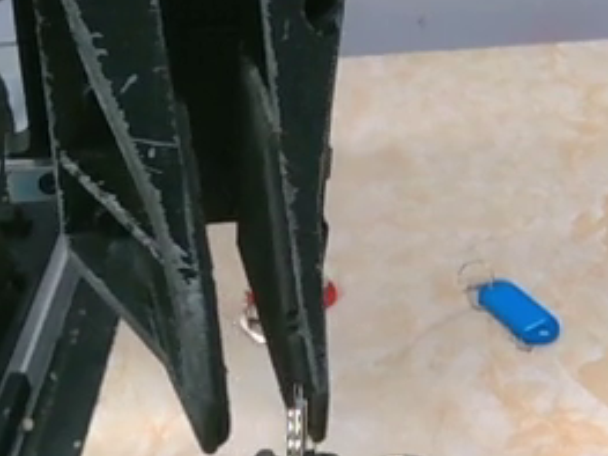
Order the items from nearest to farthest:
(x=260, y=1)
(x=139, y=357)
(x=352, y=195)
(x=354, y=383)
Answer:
(x=260, y=1) < (x=354, y=383) < (x=139, y=357) < (x=352, y=195)

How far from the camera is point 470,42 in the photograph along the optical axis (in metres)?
0.73

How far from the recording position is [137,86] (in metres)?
0.17

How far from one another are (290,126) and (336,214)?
35.7 cm

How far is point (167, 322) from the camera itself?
6.92 inches

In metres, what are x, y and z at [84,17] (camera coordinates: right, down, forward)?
(-0.039, -0.037, 0.167)

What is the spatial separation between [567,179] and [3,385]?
13.04 inches

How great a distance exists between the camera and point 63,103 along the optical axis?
19.6 centimetres

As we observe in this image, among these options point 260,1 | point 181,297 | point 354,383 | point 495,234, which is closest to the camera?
point 181,297

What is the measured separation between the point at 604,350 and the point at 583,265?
63 mm

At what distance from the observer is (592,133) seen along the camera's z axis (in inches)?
22.36

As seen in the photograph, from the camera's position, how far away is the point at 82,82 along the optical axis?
193mm

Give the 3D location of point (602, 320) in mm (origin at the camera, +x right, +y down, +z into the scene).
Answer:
(146, 45, 438)

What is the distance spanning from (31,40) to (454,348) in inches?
11.17

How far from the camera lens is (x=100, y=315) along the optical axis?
19.52 inches

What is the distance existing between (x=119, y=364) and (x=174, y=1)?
29.1cm

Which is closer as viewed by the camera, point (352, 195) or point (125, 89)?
point (125, 89)

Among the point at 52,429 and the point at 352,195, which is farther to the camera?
the point at 352,195

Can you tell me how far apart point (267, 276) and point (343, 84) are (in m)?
0.48

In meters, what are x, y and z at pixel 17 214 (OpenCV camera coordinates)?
(-0.167, -0.007, 0.537)

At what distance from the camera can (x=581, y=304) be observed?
0.45 meters

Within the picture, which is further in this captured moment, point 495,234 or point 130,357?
point 495,234

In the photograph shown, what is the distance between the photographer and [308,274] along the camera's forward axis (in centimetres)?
16.8
